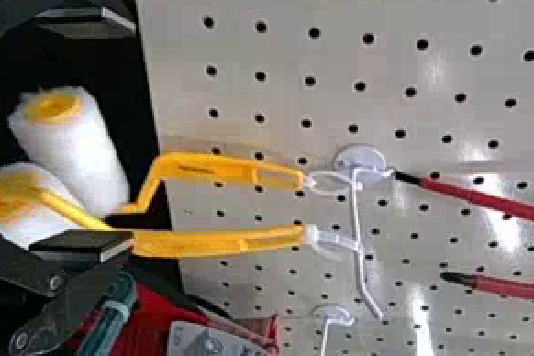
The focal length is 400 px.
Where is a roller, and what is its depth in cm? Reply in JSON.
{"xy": [55, 122], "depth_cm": 21.1}
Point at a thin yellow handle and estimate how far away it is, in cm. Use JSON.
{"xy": [175, 166], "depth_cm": 24.8}
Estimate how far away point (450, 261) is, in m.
0.31
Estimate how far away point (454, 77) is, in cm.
22.5
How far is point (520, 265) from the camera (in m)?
0.30
